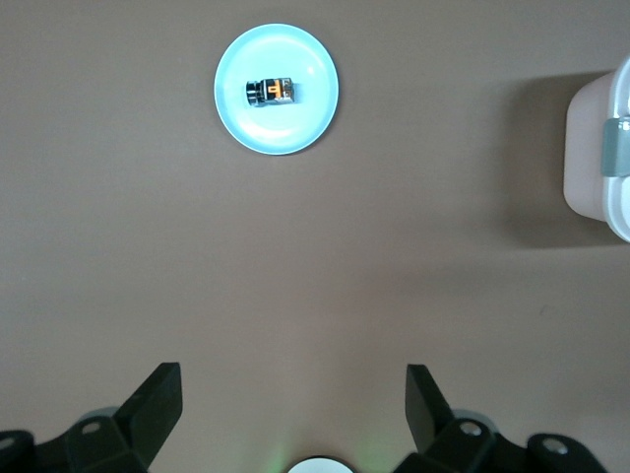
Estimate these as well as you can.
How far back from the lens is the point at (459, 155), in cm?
Somewhere near 58.1 cm.

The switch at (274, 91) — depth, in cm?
54.6 cm.

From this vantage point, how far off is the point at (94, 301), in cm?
It's roughly 65.7 cm from the lens.

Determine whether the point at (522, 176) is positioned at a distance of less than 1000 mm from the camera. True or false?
True.

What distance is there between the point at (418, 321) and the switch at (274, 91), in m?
approx 0.426 m

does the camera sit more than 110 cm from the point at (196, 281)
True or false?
False.

